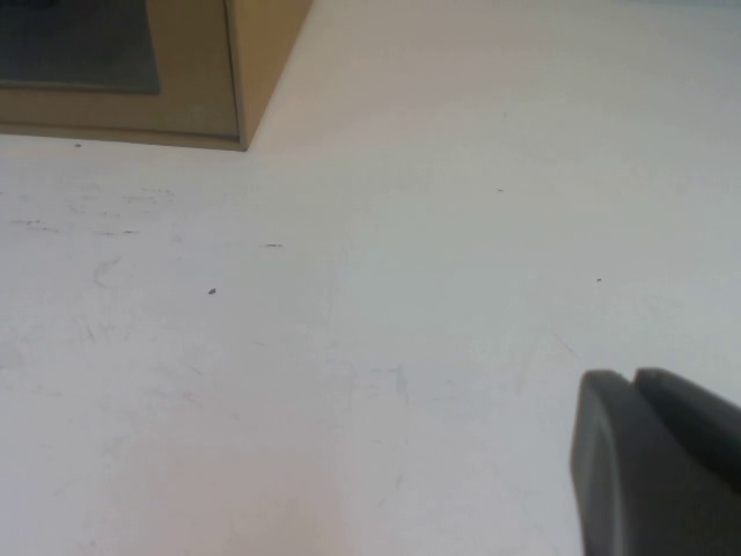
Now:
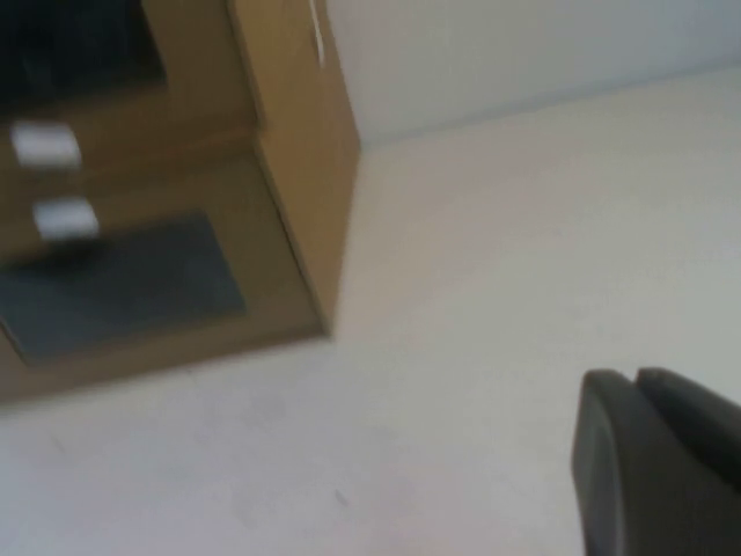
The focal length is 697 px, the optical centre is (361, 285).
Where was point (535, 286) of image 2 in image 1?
[472, 166]
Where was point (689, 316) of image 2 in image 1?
[612, 227]
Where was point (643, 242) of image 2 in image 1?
[585, 149]
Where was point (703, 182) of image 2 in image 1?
[656, 107]
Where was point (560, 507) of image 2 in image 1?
[449, 374]
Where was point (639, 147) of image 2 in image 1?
[603, 59]
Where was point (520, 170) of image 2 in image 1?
[481, 50]
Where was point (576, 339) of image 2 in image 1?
[500, 225]
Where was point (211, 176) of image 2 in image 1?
out of view
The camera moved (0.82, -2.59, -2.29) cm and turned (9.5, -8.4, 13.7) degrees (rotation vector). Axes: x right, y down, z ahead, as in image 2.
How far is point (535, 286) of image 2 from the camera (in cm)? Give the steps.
Match in image 1: (472, 166)
Lens distortion: small
Corrected for the turn = (472, 166) rotated by (-9.5, 8.4, -13.7) degrees = (558, 244)
Shift in y = 244 - 286 = -42 px
Pixels from centre = 244 - 285 = -41 px
Depth = (focal length * move down - pixels from centre * move ahead) / shift = (697 * (-2.59) - (-41) * (-2.29)) / (-42) = (-1805.23 - 93.89) / (-42) = -1899.12 / (-42) = 45.2 cm
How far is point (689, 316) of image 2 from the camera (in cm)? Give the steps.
Match in image 1: (612, 227)
Lens distortion: small
Corrected for the turn = (612, 227) rotated by (-9.5, 8.4, -13.7) degrees = (723, 268)
Shift in y = 268 - 316 = -48 px
Pixels from centre = 268 - 285 = -17 px
Depth = (focal length * move down - pixels from centre * move ahead) / shift = (697 * (-2.59) - (-17) * (-2.29)) / (-48) = (-1805.23 - 38.93) / (-48) = -1844.16 / (-48) = 38.4 cm
